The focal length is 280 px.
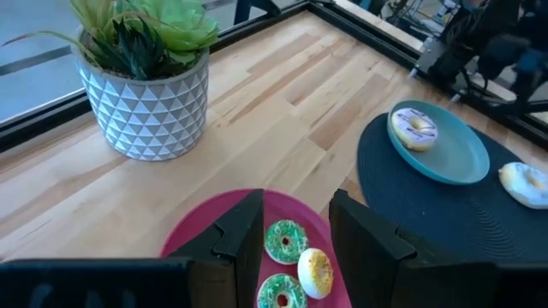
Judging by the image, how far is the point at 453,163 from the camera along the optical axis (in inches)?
18.73

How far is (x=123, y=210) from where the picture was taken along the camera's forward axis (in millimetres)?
307

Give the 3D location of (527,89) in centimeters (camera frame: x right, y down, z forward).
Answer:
(36.1, -9.7, 39.4)

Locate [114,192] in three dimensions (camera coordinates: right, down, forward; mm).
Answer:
(-186, 42, 316)

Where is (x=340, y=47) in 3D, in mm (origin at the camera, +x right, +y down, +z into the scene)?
(150, -255, 645)

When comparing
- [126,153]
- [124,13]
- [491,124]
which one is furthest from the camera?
[491,124]

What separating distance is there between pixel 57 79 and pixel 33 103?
0.210 meters

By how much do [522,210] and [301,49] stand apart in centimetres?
49.8

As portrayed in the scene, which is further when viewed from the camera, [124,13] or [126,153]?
[126,153]

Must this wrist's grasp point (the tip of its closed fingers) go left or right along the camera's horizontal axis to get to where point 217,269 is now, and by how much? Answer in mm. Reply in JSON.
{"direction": "left", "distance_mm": 20}

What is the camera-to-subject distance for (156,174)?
0.342 m

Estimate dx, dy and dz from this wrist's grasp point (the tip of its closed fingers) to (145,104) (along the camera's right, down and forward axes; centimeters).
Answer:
(-13.9, -7.0, 16.3)

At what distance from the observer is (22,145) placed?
32.4 centimetres

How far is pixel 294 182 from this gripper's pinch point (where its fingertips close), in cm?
27.5

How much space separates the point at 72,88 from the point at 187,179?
167.5 cm

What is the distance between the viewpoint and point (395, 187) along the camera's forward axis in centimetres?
41.8

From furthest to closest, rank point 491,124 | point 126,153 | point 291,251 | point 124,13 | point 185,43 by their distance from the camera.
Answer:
point 491,124, point 126,153, point 291,251, point 185,43, point 124,13

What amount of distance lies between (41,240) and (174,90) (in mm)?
198

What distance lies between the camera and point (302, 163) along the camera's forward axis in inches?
16.02

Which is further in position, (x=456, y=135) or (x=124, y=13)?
(x=456, y=135)

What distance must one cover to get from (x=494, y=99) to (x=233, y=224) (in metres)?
0.757

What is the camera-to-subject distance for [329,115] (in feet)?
1.596

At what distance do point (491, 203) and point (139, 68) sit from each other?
534 mm

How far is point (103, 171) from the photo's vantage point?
1.076ft

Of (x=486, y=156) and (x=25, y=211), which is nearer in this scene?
(x=25, y=211)

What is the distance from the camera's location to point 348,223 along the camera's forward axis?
0.276 feet

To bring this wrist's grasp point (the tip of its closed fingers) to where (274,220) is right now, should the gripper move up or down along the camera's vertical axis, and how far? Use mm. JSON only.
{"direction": "down", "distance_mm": 57}
